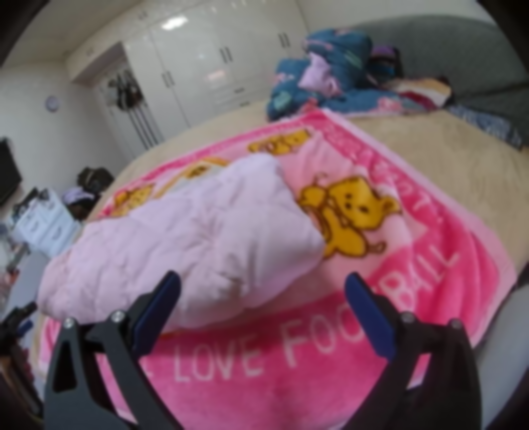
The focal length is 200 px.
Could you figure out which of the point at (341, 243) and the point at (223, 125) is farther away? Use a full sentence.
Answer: Of the point at (341, 243) and the point at (223, 125), the camera is farther from the point at (223, 125).
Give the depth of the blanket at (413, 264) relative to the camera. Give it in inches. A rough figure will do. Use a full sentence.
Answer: The blanket at (413, 264) is at a depth of 7 inches.
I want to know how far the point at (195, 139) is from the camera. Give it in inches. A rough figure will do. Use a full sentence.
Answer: From the lens, the point at (195, 139) is about 46 inches away.
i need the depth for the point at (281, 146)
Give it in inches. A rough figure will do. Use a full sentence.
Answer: Seen from the camera, the point at (281, 146) lies at a depth of 23 inches.
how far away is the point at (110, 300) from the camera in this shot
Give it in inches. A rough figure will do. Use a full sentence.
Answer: The distance from the camera to the point at (110, 300) comes out to 7 inches.
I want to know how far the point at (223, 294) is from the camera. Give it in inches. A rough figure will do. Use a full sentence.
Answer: The point at (223, 294) has a depth from the camera of 6 inches.
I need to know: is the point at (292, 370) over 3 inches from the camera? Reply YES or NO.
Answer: YES.
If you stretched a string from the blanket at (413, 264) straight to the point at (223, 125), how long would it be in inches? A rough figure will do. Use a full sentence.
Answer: The 3D distance between the blanket at (413, 264) and the point at (223, 125) comes to 51 inches.
